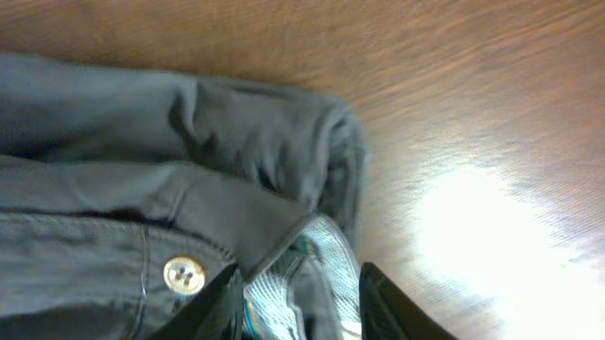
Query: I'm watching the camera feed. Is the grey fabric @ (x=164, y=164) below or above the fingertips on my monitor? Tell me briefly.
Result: In the image, the grey fabric @ (x=164, y=164) is above the fingertips.
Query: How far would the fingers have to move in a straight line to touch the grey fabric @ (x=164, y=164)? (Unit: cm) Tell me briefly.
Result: 9.5 cm.
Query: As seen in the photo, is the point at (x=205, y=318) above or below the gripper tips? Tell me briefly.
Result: In the photo, the point at (x=205, y=318) is below the gripper tips.
